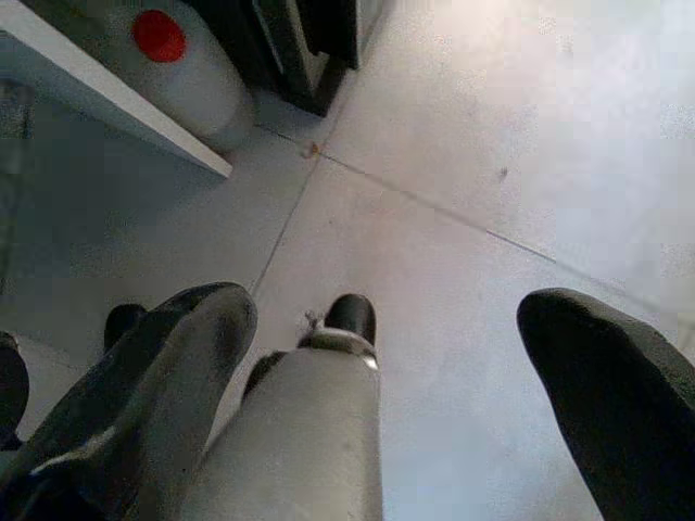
Question: Camera-to-red cap at (159, 36) range?
Answer: About 38.8cm

Question: Depth to the spot at pixel (520, 254), please.
Answer: About 61.3cm

Question: Where along the depth axis is the spot at pixel (539, 308), counting from the camera?
Answer: About 9.7cm

Question: How far off is the spot at pixel (417, 474) from whoever took this picture?
Answer: About 61.9cm

